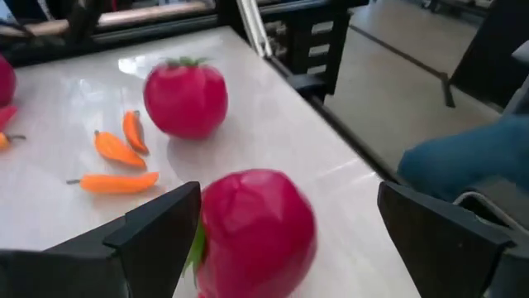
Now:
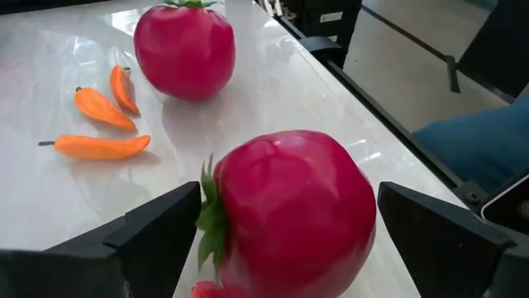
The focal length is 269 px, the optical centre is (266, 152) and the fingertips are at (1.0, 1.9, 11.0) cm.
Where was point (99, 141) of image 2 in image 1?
[116, 179]
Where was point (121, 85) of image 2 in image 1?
[133, 127]
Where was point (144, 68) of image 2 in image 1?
[152, 116]
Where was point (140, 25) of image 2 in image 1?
[149, 83]
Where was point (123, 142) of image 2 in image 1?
[136, 179]
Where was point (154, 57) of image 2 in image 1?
[160, 108]
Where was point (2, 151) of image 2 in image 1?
[36, 190]
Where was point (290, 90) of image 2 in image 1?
[278, 126]
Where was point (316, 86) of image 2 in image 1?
[302, 121]
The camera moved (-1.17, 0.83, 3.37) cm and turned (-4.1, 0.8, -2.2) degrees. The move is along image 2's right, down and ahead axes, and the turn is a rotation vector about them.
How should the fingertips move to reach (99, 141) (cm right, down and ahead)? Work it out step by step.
In image 1: (116, 179)
Lens distortion: small
With the camera's turn undone = (116, 179) rotated by (4.1, -0.8, 2.2) degrees = (111, 154)
Shift in y = 154 − 141 = 13 px
Pixels from centre = 154 − 152 = 2 px
Depth = (focal length × move down − pixels from centre × move ahead) ÷ shift = (269 × 0.83 − 2 × 3.37) ÷ 13 = (223.27 − 6.74) ÷ 13 = 216.53 ÷ 13 = 16.7 cm
Right of the camera = (x − centre x) × depth ÷ focal length = (99 − 266) × 16.7 ÷ 269 = -10.4 cm
Down from the camera = (y − centre y) × depth ÷ focal length = (141 − 152) × 16.7 ÷ 269 = -0.7 cm
Offset = (right, down, depth) − fingertips = (-10.4, -0.7, 16.7) − (1.0, 1.9, 11.0) = (-11.4, -2.6, 5.7) cm
Between the fingers? no
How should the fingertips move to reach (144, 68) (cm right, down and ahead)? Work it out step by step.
In image 1: (152, 116)
Lens distortion: small
With the camera's turn undone = (152, 116) rotated by (4.1, -0.8, 2.2) degrees = (148, 91)
Shift in y = 91 − 68 = 23 px
Pixels from centre = 91 − 152 = -61 px
Depth = (focal length × move down − pixels from centre × move ahead) ÷ shift = (269 × 0.83 − (-61) × 3.37) ÷ 23 = (223.27 − (-205.57)) ÷ 23 = 428.84 ÷ 23 = 18.6 cm
Right of the camera = (x − centre x) × depth ÷ focal length = (144 − 266) × 18.6 ÷ 269 = -8.4 cm
Down from the camera = (y − centre y) × depth ÷ focal length = (68 − 152) × 18.6 ÷ 269 = -5.8 cm
Offset = (right, down, depth) − fingertips = (-8.4, -5.8, 18.6) − (1.0, 1.9, 11.0) = (-9.4, -7.7, 7.6) cm
Between the fingers? no
